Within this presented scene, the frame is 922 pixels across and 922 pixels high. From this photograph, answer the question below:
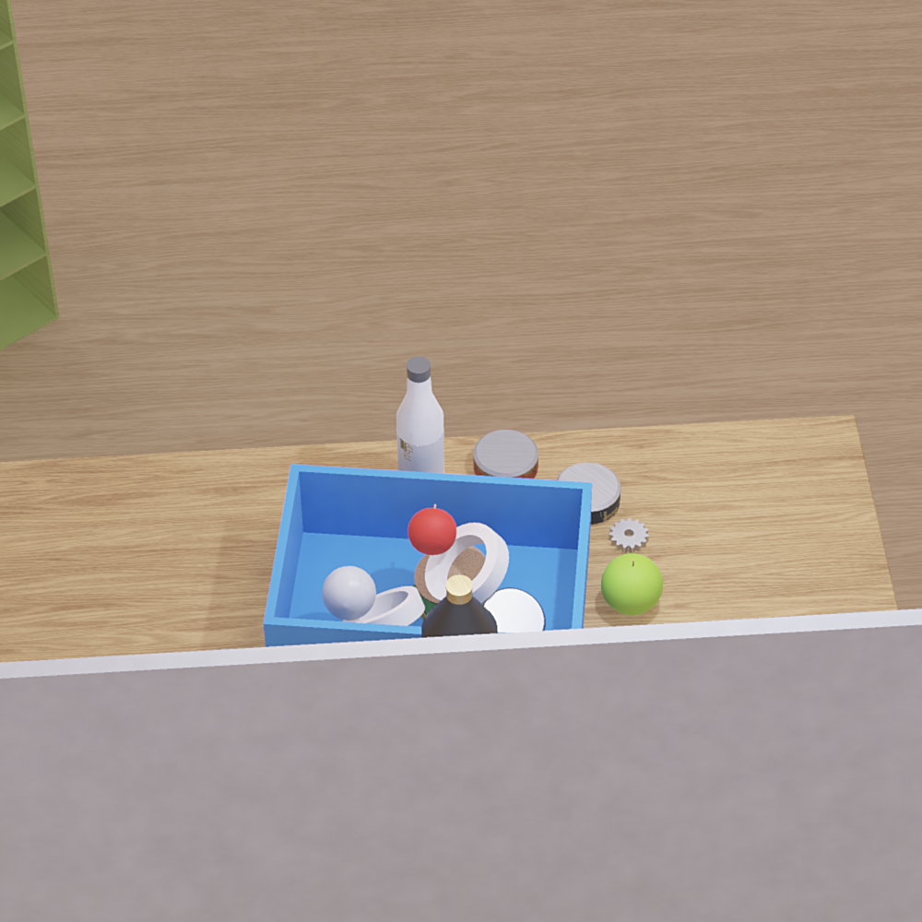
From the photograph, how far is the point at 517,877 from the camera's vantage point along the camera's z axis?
3141mm

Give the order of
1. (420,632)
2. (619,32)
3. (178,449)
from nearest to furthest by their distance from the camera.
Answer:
(420,632) < (178,449) < (619,32)

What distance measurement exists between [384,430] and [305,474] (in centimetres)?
146.6

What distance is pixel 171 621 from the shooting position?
3567mm

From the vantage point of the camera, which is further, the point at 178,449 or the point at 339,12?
the point at 339,12

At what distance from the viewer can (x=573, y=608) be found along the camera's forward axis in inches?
140.74

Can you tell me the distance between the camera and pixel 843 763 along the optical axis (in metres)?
3.026

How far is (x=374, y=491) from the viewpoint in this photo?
3592 mm

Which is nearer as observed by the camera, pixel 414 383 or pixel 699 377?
pixel 414 383

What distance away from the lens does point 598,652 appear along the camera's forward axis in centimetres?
285.6

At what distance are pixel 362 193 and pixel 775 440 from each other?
1.862m

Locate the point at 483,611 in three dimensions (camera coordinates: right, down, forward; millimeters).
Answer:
(26, 171, 3235)

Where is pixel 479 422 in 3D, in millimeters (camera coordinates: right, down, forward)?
(34, -68, 5052)

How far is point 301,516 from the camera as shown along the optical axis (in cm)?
363.9

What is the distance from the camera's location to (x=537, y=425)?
5047 millimetres

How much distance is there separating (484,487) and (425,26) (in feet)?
7.934

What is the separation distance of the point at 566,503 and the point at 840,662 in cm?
74.2

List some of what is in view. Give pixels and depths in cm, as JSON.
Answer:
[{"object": "can", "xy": [506, 455], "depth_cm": 370.7}]
